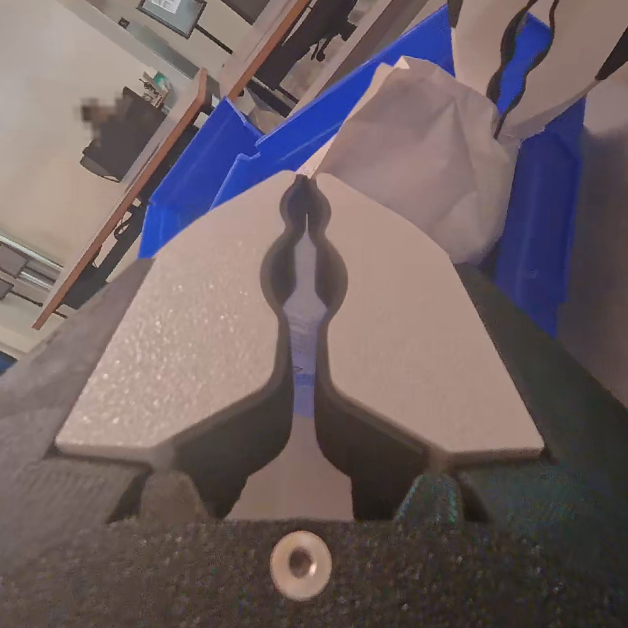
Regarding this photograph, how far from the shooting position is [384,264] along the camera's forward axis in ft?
0.311

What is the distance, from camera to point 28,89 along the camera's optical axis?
4182mm

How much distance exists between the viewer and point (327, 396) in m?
0.074

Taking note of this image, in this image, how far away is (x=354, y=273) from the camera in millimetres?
93

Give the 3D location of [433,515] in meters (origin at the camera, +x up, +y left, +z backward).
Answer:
(-0.021, -0.013, -0.062)

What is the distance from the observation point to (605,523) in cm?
6.3

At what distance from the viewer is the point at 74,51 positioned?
4.078 m

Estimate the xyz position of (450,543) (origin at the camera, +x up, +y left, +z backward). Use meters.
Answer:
(-0.022, -0.014, -0.057)

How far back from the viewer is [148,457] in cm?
6.7

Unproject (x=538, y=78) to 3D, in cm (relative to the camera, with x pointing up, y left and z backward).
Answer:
(9.9, -9.4, -19.6)

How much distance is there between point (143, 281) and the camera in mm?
89

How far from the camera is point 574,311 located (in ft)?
0.777
